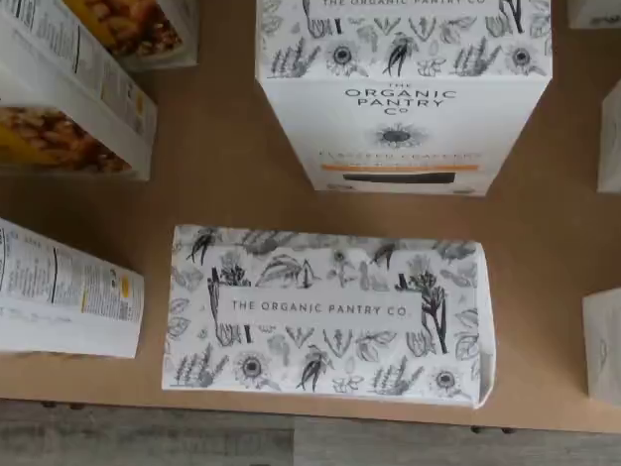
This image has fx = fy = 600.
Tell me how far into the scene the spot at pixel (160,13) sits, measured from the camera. The spot at pixel (160,13) sits about 15.3 inches away.
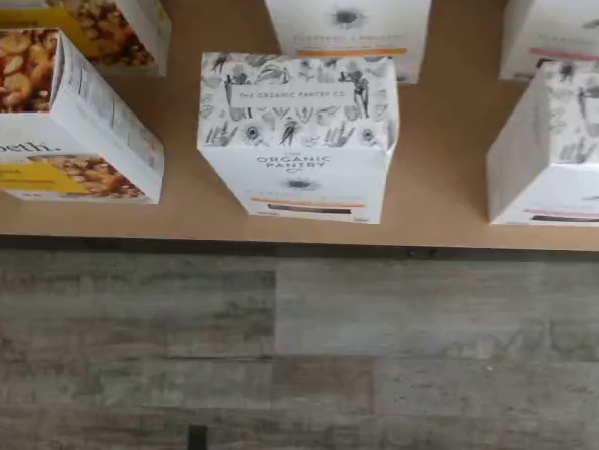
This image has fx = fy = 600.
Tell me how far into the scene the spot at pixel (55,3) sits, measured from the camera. The spot at pixel (55,3) sits about 18.6 inches away.
